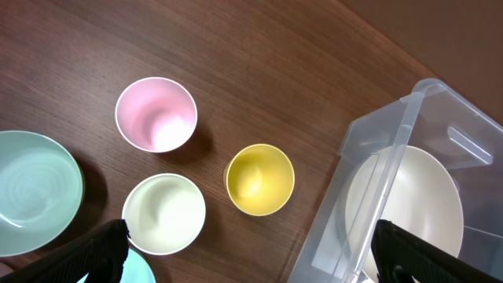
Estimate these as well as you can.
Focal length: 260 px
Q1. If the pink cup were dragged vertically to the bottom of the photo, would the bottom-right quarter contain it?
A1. no

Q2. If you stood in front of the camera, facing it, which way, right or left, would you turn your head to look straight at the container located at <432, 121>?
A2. left

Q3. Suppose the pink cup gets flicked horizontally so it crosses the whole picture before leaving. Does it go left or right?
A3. right

